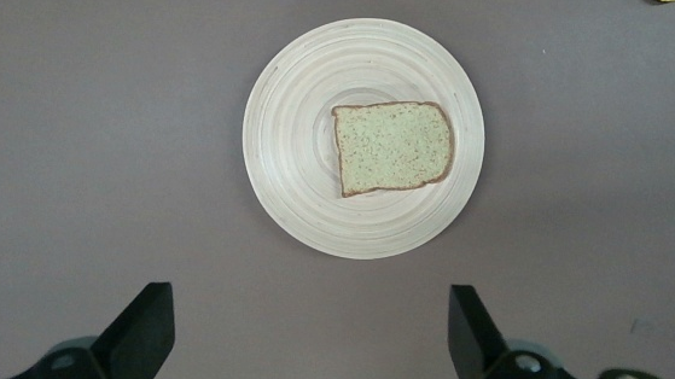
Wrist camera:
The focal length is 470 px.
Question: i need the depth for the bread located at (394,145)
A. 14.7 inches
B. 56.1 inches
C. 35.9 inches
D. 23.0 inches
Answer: D

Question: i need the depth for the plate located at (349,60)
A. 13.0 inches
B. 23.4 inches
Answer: B

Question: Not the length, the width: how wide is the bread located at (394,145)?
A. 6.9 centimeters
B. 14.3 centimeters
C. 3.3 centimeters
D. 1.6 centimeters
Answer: B

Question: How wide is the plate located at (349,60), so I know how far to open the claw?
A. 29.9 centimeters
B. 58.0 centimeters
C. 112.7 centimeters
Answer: A

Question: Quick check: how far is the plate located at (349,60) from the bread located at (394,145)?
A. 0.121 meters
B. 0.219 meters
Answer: A

